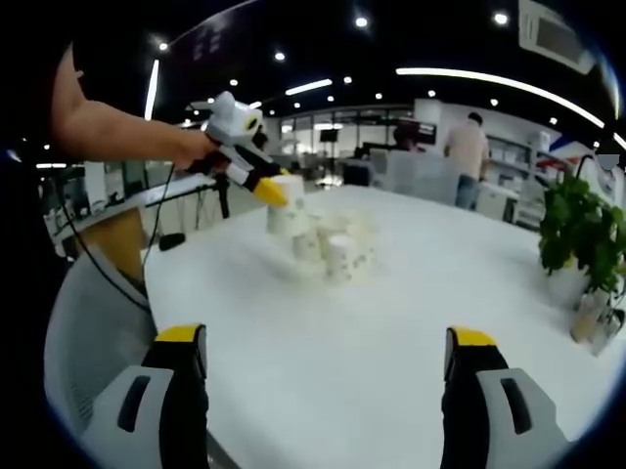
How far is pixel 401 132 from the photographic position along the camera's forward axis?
2555 millimetres

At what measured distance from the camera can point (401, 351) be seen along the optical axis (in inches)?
9.35

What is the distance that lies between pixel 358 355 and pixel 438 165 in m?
1.100

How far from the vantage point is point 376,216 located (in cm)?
74.4

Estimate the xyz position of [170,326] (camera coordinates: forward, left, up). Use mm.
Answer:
(253, 252, -148)

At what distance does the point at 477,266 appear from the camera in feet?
1.379

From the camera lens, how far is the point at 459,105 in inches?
130.51

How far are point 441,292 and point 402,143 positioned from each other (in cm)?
287.1

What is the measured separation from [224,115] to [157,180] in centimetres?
611.4

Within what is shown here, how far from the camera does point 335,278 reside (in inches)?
14.90

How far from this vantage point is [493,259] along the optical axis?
44.5 centimetres

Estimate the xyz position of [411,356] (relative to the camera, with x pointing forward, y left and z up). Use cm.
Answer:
(22.8, -12.0, -16.0)

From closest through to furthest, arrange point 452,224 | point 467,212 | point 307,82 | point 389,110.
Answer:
point 452,224
point 467,212
point 307,82
point 389,110

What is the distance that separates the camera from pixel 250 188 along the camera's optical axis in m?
0.279

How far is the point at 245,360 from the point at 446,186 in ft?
3.792

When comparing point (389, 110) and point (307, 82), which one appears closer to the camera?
point (307, 82)

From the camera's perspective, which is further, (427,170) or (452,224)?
(427,170)

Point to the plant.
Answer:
(579, 229)
